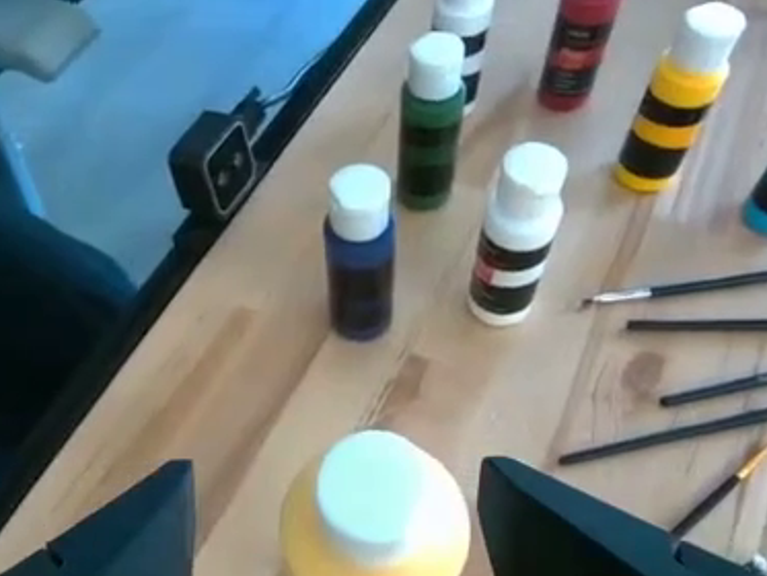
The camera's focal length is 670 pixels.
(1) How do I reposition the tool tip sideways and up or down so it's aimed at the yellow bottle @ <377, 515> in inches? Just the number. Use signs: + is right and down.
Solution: +0.4, +1.0
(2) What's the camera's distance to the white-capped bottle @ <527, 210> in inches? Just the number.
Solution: 11.3
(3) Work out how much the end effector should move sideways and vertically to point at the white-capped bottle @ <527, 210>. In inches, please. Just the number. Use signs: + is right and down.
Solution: +3.7, -0.7
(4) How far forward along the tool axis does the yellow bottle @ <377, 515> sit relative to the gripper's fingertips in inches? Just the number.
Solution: 1.2
